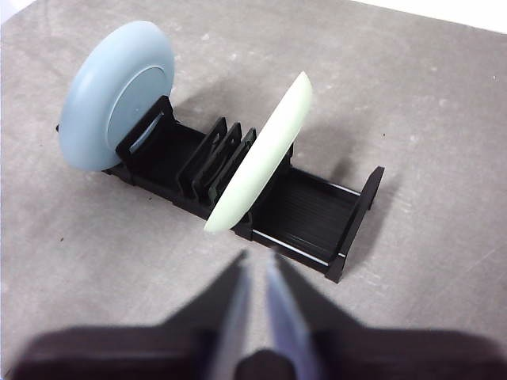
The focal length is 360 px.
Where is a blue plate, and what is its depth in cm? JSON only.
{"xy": [112, 95], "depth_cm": 36.8}
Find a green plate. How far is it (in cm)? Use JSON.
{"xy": [265, 151], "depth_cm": 29.3}
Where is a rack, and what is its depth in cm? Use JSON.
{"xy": [316, 222], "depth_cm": 44.7}
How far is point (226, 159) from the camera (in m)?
0.446
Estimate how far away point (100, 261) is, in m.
0.450
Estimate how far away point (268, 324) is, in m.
0.395
